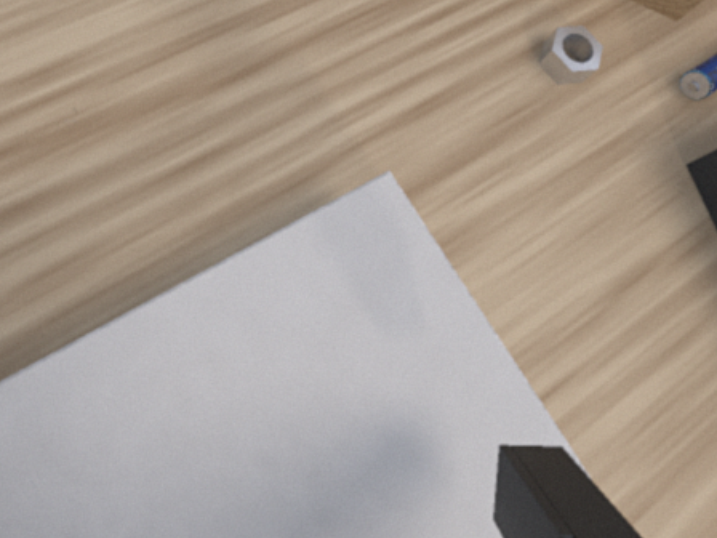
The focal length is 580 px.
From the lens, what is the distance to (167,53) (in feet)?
0.533

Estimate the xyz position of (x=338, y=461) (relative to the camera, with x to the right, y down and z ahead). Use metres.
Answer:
(-0.004, 0.039, 0.121)

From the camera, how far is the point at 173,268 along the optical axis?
5.90 inches

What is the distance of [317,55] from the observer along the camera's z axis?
175mm

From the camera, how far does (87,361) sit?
112 mm

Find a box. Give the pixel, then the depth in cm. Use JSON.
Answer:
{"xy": [245, 447], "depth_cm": 11.7}

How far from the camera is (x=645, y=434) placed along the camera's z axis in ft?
0.568

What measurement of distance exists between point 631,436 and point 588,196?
0.071 meters

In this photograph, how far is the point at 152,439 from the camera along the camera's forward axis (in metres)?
0.113

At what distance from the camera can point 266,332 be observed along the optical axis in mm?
123

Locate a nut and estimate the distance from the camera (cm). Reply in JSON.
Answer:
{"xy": [576, 48], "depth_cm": 19.6}

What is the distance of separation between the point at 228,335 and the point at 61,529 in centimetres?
4.7

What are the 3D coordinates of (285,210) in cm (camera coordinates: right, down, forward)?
(-2.1, -1.7, 16.1)

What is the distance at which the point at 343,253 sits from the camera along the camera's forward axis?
0.430ft
